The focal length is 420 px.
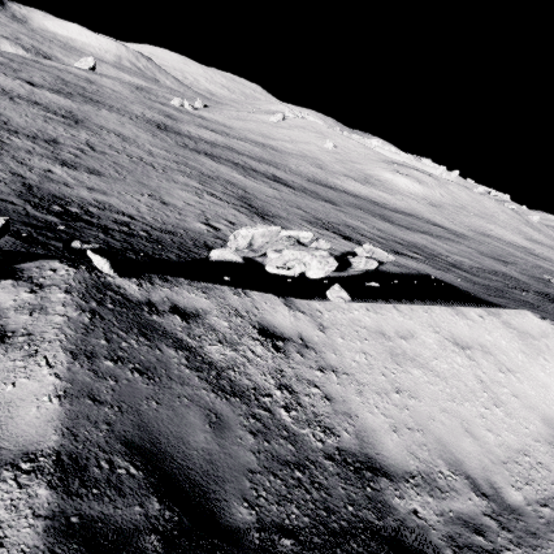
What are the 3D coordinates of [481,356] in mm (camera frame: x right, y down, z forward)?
(4044, 1576, 7944)

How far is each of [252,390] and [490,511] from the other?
133 inches

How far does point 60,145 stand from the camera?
1446 inches

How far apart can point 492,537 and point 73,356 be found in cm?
506

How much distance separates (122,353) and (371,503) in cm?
318

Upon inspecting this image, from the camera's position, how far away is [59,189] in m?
26.1

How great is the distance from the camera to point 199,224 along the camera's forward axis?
28.6 metres

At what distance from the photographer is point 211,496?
3.54 metres

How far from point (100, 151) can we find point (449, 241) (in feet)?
162

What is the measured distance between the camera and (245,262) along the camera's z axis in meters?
11.5

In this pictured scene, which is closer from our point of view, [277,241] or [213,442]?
[213,442]

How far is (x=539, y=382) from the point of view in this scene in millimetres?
7923

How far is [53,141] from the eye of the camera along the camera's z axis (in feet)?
122

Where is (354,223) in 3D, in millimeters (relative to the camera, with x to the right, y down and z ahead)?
(9459, -6493, 49837)

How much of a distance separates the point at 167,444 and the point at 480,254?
2615 inches

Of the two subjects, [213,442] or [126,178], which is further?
[126,178]

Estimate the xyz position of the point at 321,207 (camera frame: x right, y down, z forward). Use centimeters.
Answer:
(578, -874, 5227)

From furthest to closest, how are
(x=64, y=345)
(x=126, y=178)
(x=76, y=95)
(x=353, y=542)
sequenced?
(x=76, y=95) → (x=126, y=178) → (x=64, y=345) → (x=353, y=542)

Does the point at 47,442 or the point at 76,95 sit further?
the point at 76,95

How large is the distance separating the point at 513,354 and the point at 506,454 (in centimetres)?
291

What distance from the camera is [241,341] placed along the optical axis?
5.87 metres

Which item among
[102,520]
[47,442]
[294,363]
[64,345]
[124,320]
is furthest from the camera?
[294,363]

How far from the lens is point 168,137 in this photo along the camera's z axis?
63771 mm
